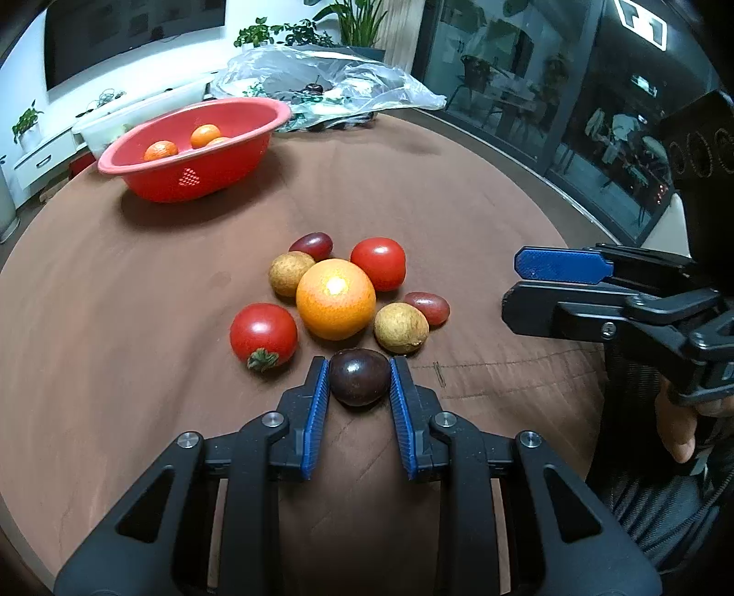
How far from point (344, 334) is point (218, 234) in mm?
126

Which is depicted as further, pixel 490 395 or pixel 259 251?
pixel 259 251

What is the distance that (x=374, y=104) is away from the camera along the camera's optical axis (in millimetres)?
292

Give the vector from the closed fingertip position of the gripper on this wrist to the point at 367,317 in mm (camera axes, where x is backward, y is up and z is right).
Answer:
(0, 24, 5)

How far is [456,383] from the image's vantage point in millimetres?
136

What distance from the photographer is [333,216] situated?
210mm

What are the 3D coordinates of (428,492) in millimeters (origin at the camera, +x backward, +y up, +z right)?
(-100, -87, 31)

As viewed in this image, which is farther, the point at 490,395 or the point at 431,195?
the point at 431,195

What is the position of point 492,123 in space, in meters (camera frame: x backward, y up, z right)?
(-1.952, 1.500, 1.179)

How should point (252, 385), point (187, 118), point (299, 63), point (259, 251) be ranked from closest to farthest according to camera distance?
point (252, 385) < point (259, 251) < point (187, 118) < point (299, 63)

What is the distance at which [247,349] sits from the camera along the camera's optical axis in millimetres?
111

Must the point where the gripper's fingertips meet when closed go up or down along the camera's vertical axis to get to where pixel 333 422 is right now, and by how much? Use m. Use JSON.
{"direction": "down", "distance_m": 0.023}

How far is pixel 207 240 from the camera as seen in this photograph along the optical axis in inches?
7.04

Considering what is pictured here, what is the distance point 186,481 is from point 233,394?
0.236 ft

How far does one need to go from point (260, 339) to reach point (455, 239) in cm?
16.7

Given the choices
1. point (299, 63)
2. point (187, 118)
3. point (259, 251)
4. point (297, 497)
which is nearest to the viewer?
point (297, 497)

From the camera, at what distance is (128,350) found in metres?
0.119

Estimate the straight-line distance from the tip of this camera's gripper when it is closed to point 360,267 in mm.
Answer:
54

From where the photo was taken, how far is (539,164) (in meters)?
1.628

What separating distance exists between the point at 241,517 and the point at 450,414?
65 mm

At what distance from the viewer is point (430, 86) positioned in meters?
2.163

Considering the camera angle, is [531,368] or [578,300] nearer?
[578,300]

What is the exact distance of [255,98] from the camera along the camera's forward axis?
25.3 cm

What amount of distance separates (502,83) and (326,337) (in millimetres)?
2748

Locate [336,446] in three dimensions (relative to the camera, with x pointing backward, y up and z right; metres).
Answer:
(-0.110, -0.066, -0.010)

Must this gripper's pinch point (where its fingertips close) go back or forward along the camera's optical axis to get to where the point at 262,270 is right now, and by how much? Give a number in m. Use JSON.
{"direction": "forward", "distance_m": 0.037}

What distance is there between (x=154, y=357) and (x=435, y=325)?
0.159 metres
